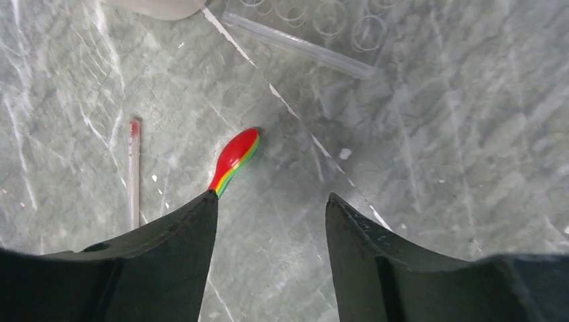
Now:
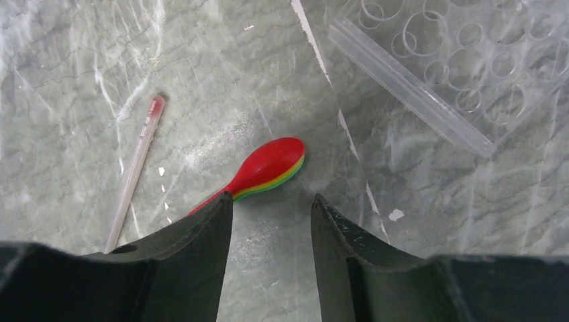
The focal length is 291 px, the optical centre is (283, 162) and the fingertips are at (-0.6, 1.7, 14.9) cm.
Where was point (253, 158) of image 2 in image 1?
[225, 152]
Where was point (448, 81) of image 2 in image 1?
[342, 32]
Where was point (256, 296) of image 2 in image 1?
[260, 258]
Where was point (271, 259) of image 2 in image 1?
[261, 223]
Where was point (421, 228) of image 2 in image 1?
[370, 158]
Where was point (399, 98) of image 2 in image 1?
[311, 58]
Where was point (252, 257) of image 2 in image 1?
[245, 226]
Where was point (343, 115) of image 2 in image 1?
[274, 86]
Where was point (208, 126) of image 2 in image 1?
[177, 130]
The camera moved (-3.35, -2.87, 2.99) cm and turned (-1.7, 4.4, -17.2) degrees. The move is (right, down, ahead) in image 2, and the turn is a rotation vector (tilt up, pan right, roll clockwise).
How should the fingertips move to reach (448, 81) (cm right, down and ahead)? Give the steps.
In image 1: (342, 32)
Lens distortion: small
Without the rotation = (342, 32) rotated by (1.7, -4.4, 17.2) degrees = (357, 44)
Parallax in x = 357 - 448 = -91 px
Pixels from centre = 357 - 283 = 74 px
Depth = (focal length · move right - pixels from centre · move ahead) / parallax = (291 · (-3.35) - 74 · 2.99) / (-91) = (-974.85 - 221.26) / (-91) = -1196.11 / (-91) = 13.1 cm
Right of the camera = (x - centre x) · depth / focal length = (448 - 283) · 13.1 / 291 = 7.4 cm
Down from the camera = (y - centre y) · depth / focal length = (81 - 162) · 13.1 / 291 = -3.6 cm
From the fingertips = (right, down, depth) - fingertips = (7.4, -3.6, 13.1) - (-0.6, 1.7, 14.9) = (8.0, -5.3, -1.8) cm
Would the fingertips close on that exact spot? no
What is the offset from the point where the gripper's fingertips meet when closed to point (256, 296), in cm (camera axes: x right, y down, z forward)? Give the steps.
In image 1: (260, 258)
Lens distortion: small
Without the rotation = (260, 258) rotated by (1.7, -4.4, 17.2) degrees = (212, 235)
Parallax in y = 235 - 296 = -61 px
Pixels from centre = 235 - 162 = 73 px
Depth = (focal length · move down - pixels from centre · move ahead) / parallax = (291 · (-2.87) - 73 · 2.99) / (-61) = (-835.17 - 218.27) / (-61) = -1053.44 / (-61) = 17.3 cm
Right of the camera = (x - centre x) · depth / focal length = (256 - 283) · 17.3 / 291 = -1.6 cm
Down from the camera = (y - centre y) · depth / focal length = (296 - 162) · 17.3 / 291 = 8.0 cm
From the fingertips = (right, down, depth) - fingertips = (-1.6, 8.0, 17.3) - (-0.6, 1.7, 14.9) = (-1.0, 6.3, 2.4) cm
Would the fingertips close on that exact spot? no
